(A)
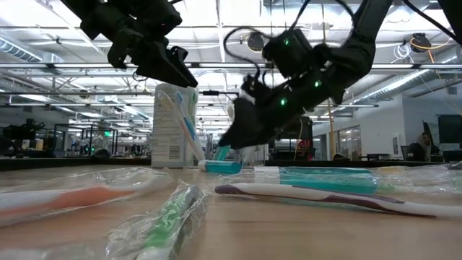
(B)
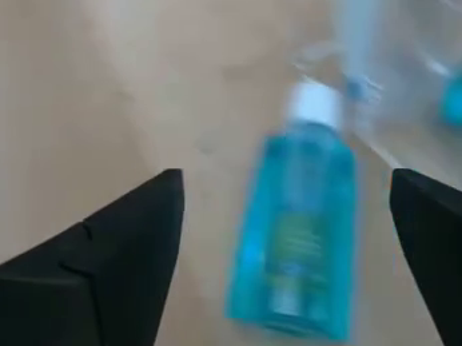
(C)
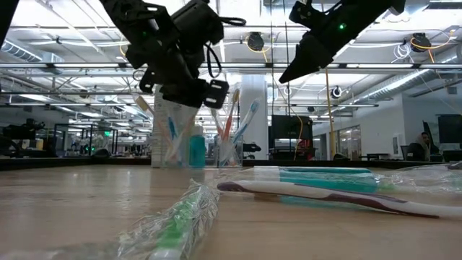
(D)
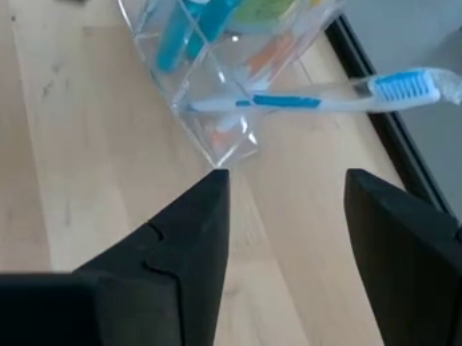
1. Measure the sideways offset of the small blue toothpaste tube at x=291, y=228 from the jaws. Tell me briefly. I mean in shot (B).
Something like 0.4cm right.
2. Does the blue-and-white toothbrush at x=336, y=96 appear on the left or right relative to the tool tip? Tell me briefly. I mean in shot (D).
Right, I think.
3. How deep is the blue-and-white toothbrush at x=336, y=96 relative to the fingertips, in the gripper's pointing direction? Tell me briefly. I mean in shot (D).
12.4cm or so.
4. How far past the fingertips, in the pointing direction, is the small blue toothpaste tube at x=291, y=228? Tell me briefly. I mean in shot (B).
Around 1.9cm to go.
